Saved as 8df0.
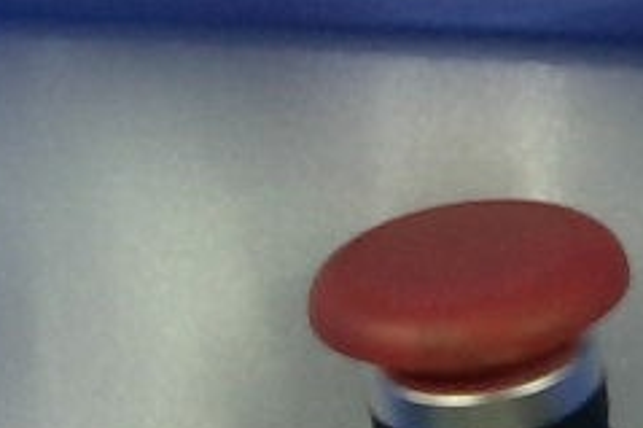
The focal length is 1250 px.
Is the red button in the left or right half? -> Right
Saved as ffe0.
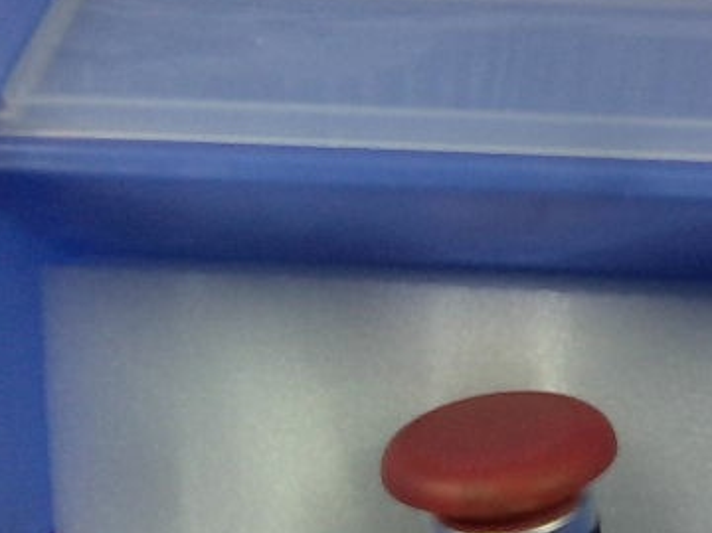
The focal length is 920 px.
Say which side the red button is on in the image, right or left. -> Right
